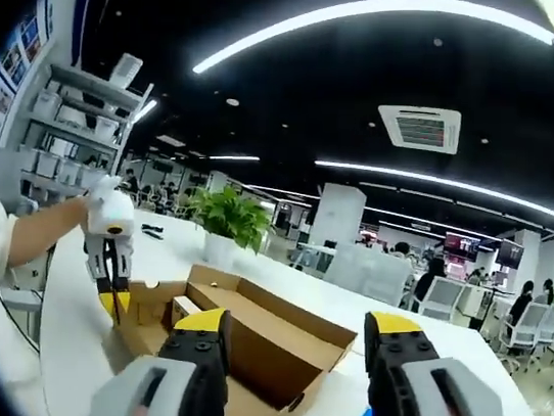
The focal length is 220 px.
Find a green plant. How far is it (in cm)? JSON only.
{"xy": [228, 215], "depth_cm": 80.6}
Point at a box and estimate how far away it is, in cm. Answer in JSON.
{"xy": [296, 334], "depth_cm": 33.6}
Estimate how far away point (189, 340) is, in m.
0.073
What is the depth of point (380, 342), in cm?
7.2
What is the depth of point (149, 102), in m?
3.076
